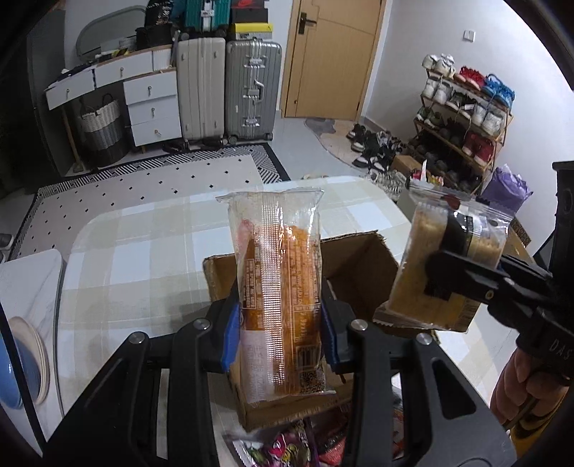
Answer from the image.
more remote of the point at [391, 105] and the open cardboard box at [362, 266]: The point at [391, 105].
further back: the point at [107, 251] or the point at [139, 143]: The point at [139, 143].
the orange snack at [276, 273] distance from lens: 10.7 cm.
